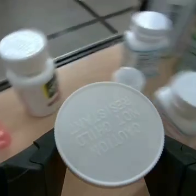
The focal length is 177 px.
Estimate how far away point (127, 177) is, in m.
0.063
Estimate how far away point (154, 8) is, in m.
0.227
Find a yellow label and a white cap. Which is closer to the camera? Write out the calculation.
Yellow label: pixel (49, 89), depth ≈ 19.5 cm
White cap: pixel (77, 164), depth ≈ 6.5 cm
Compare the depths: 6.5 < 19.5
Closer: white cap
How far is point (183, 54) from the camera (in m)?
0.226
